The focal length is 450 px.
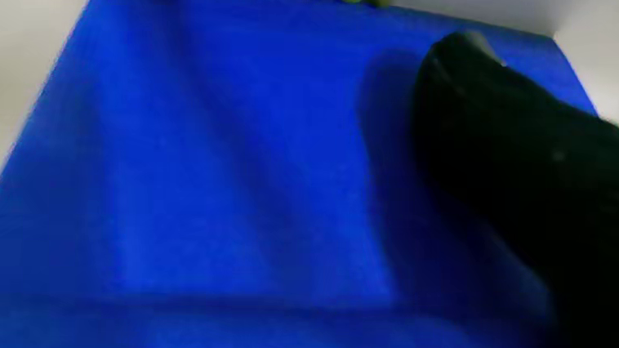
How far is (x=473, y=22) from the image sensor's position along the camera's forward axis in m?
0.116

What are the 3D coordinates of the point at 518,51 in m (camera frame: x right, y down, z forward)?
(0.057, -0.033, 0.115)

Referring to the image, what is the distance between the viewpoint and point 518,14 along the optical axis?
0.113 m

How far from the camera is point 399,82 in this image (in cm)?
10.0

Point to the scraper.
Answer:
(233,175)

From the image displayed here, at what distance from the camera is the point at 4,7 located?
0.114 m

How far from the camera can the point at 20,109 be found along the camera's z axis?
147mm

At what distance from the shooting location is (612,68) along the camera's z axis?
128 millimetres

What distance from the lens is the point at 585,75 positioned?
130mm

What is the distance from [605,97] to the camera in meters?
0.138
